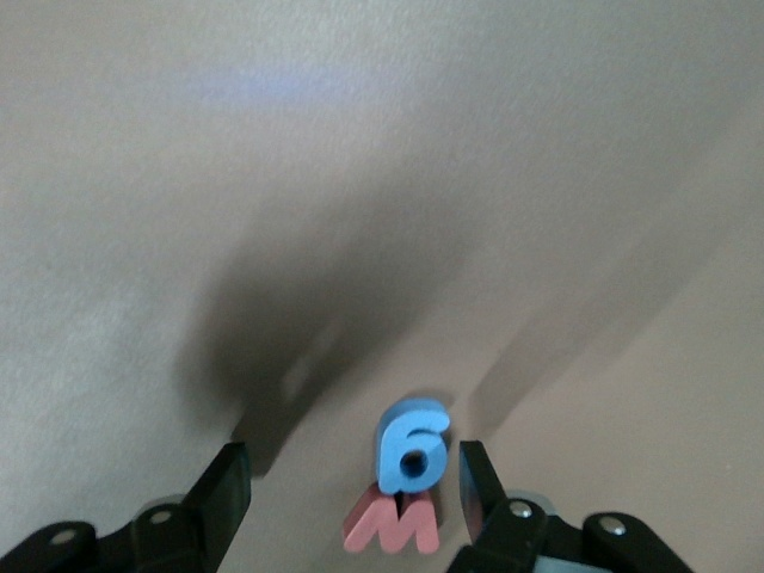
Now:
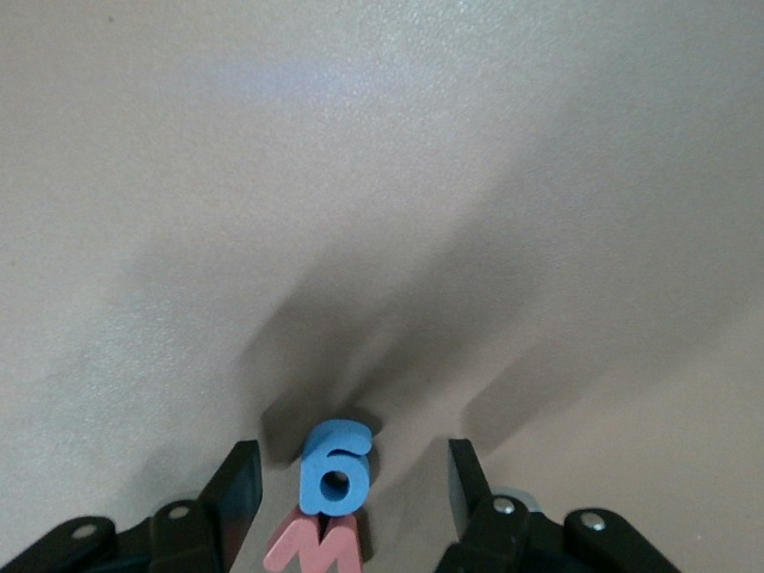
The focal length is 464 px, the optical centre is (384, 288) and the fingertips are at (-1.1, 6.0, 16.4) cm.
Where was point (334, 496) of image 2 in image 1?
[413, 473]
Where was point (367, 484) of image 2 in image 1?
[444, 458]
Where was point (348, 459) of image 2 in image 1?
[427, 437]
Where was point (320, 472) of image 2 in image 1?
[400, 452]
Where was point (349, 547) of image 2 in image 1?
[427, 520]
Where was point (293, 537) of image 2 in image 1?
[373, 517]
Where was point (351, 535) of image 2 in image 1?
[429, 509]
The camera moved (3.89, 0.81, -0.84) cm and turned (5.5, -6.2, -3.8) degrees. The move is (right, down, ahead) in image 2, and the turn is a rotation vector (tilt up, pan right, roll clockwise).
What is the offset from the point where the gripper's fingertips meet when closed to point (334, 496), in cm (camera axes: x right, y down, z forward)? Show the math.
In image 1: (413, 473)
Lens distortion: small
Without the rotation = (413, 473) rotated by (-5.5, 6.2, 3.8) degrees = (452, 533)
Disparity in x = 452 - 334 = 118 px
Pixels from centre = 452 - 384 = 68 px
Depth = (focal length * move right - pixels from centre * move ahead) / disparity = (464 * 3.89 - 68 * (-0.84)) / 118 = (1804.96 - (-57.12)) / 118 = 1862.08 / 118 = 15.8 cm
Right of the camera = (x - centre x) * depth / focal length = (334 - 384) * 15.8 / 464 = -1.7 cm
Down from the camera = (y - centre y) * depth / focal length = (496 - 288) * 15.8 / 464 = 7.1 cm
Offset = (right, down, depth) - fingertips = (-1.7, 7.1, 15.8) - (-1.1, 6.0, 16.4) = (-0.6, 1.1, -0.6) cm
Would closing now pinch that exact spot? maybe
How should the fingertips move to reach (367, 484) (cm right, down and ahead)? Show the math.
In image 1: (444, 458)
Lens distortion: small
Without the rotation = (444, 458) rotated by (-5.5, 6.2, 3.8) degrees = (486, 520)
Disparity in x = 486 - 367 = 119 px
Pixels from centre = 486 - 384 = 102 px
Depth = (focal length * move right - pixels from centre * move ahead) / disparity = (464 * 3.89 - 102 * (-0.84)) / 119 = (1804.96 - (-85.68)) / 119 = 1890.64 / 119 = 15.9 cm
Right of the camera = (x - centre x) * depth / focal length = (367 - 384) * 15.9 / 464 = -0.6 cm
Down from the camera = (y - centre y) * depth / focal length = (484 - 288) * 15.9 / 464 = 6.7 cm
Offset = (right, down, depth) - fingertips = (-0.6, 6.7, 15.9) - (-1.1, 6.0, 16.4) = (0.5, 0.7, -0.5) cm
Would closing now pinch that exact spot? yes
